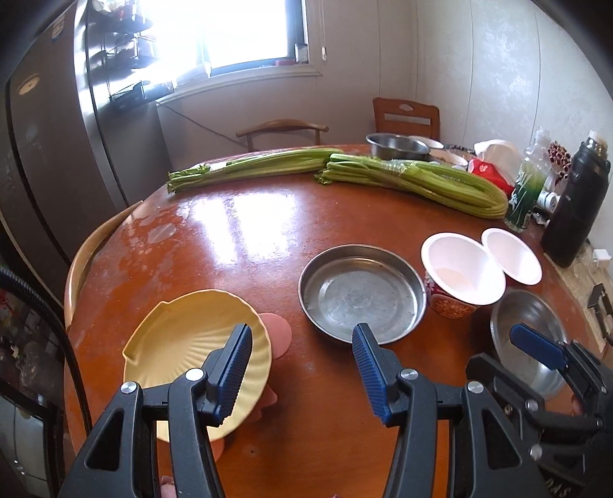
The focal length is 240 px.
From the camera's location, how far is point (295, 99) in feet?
3.45

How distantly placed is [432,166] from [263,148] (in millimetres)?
1066

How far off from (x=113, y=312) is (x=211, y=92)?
1.22 m

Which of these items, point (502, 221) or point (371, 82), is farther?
point (371, 82)

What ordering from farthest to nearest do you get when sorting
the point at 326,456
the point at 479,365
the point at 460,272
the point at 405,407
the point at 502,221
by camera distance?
the point at 502,221 → the point at 460,272 → the point at 326,456 → the point at 479,365 → the point at 405,407

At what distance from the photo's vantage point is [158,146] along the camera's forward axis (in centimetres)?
93.0

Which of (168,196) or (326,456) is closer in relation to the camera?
(326,456)

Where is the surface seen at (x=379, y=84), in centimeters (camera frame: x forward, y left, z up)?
(102.4, -44.2, 108.6)

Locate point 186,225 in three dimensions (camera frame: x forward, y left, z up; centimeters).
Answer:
(38.0, 21.2, 7.6)

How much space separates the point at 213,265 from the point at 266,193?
0.661 ft

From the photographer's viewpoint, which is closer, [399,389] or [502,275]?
[399,389]

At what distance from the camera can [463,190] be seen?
35.0cm

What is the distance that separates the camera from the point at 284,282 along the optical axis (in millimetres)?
281

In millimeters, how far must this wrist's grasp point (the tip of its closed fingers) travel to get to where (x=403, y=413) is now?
77

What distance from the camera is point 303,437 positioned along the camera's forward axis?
158 mm

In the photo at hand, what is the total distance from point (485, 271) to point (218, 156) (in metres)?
1.36

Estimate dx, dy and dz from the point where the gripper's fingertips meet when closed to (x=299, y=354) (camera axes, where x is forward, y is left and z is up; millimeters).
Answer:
(84, 4, -49)

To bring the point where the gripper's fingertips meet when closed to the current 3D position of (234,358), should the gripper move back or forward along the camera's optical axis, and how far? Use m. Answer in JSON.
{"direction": "back", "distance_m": 0.040}

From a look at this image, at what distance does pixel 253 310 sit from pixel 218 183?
0.40m

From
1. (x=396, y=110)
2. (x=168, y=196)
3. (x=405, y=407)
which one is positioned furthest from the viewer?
(x=396, y=110)

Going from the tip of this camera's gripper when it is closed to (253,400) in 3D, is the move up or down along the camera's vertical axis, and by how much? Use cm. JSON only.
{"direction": "down", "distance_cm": 6.3}

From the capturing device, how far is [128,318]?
0.24 metres

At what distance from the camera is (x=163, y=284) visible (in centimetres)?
28.4

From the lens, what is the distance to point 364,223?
1.173ft

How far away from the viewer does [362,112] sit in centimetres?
114.6

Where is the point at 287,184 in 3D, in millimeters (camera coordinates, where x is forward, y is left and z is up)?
(461, 34, 170)

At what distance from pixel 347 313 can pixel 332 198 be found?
244 millimetres
